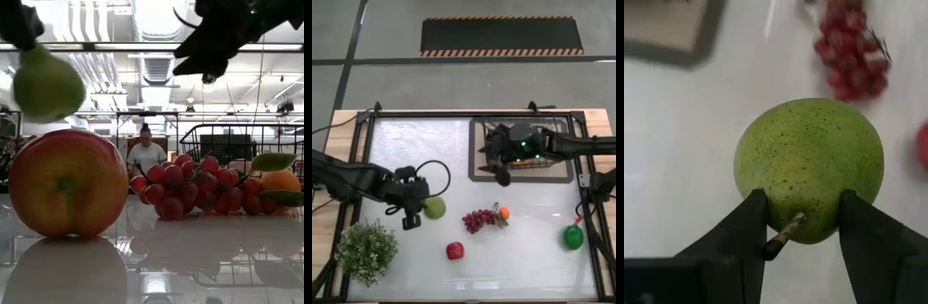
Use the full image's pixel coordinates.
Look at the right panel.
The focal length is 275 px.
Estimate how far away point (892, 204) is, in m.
0.284
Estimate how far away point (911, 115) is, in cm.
30.0
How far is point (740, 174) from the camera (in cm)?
13.5
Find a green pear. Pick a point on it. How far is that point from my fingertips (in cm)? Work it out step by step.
Where the fingertips would meet: at (803, 202), depth ≈ 11.0 cm
Green pear: at (809, 160), depth ≈ 10.8 cm
Ahead = object depth − fingertip depth = 10.8 − 11.0 = -0.2 cm
Right of the fingertips ≈ 0.2 cm
Down from the fingertips ≈ -1.7 cm
Total distance = √(ahead² + right² + down²) = √((-0.2)² + 0.2² + (-1.7)²) = 1.7 cm
